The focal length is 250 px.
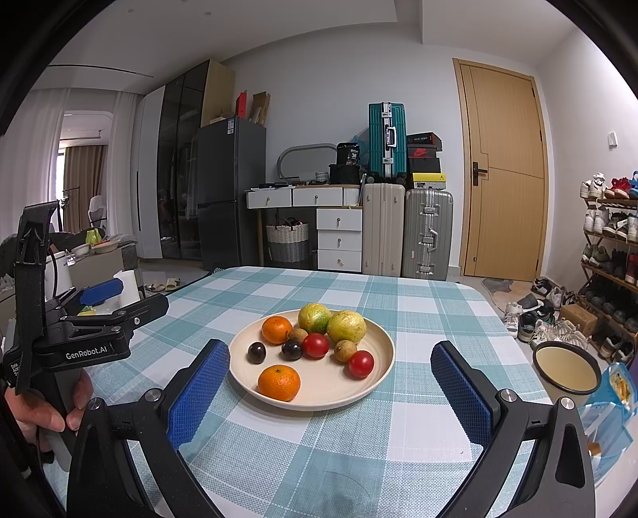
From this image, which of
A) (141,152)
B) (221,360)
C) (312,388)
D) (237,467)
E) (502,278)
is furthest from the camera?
(141,152)

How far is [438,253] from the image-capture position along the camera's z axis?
1.608 meters

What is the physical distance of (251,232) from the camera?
6.944ft

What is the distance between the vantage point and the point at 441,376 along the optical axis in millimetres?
94

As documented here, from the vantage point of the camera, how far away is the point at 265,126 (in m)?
2.156

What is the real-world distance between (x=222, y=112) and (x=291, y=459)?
295.6 cm

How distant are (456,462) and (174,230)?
301.3 cm

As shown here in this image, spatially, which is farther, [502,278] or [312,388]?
[502,278]

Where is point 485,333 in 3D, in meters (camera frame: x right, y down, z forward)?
(0.249, 0.092, 0.330)

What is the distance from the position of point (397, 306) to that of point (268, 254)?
1.893m

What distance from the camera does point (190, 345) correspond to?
30.6 cm

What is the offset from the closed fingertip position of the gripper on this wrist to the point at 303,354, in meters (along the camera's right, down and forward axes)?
(-0.035, 0.062, 0.168)

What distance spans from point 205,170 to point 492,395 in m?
2.469

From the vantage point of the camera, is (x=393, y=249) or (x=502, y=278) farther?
(x=502, y=278)

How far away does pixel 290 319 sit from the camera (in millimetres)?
360

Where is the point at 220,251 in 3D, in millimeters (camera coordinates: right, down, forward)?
(-1020, -226, 2108)

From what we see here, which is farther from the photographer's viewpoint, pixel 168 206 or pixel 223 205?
pixel 168 206

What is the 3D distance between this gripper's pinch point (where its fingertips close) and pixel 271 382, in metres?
0.113

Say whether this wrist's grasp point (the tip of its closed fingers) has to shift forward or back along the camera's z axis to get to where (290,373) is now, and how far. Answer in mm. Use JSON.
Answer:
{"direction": "forward", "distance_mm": 89}

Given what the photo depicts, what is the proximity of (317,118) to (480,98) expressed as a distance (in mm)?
1627

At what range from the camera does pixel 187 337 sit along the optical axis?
12.82 inches

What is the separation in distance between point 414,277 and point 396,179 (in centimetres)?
71.9

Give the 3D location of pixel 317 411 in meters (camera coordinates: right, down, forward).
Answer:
(-0.013, 0.130, 0.211)

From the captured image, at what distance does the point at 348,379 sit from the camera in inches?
9.88

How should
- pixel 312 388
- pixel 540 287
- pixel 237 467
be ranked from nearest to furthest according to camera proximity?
pixel 237 467, pixel 312 388, pixel 540 287

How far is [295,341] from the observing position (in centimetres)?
28.7

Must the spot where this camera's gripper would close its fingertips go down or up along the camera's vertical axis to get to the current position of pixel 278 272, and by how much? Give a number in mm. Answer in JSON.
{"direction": "up", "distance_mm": 46}
